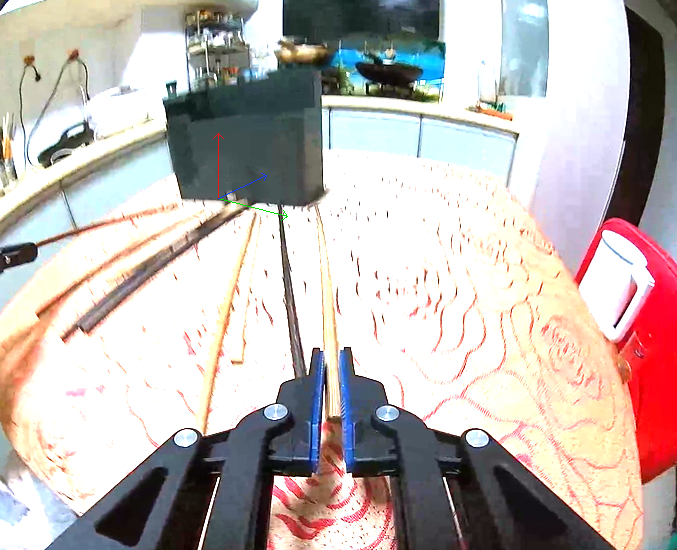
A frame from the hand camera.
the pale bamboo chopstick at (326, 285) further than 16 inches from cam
no
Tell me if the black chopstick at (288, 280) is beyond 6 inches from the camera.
yes
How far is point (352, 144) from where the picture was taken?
approx. 43.2 inches
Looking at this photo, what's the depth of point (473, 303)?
approx. 8.2 inches
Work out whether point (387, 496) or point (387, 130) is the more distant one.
point (387, 130)
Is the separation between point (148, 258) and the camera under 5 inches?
no
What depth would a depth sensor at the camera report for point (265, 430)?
approx. 2.7 inches
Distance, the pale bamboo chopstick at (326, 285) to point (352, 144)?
approx. 40.8 inches
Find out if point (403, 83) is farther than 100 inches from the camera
no
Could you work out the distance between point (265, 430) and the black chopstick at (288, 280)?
approx. 6.3 inches
